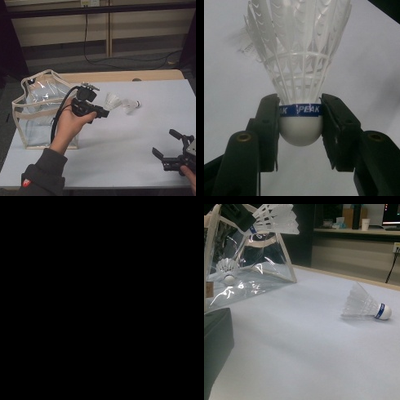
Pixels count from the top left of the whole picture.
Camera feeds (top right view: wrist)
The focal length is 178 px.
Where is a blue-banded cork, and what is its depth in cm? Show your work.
Location: (300, 130)
Endpoints: (300, 104), (300, 145)
Apparent size = 145 − 104 = 41 px
Real size ≈ 2.3 cm
Depth = focal length × real size / apparent size = 178 × 2.3 / 41 = 10.0 cm
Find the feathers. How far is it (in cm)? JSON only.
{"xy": [298, 49], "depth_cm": 8.6}
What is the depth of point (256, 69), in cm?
28.8
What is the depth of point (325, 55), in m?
0.090
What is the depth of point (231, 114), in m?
0.250
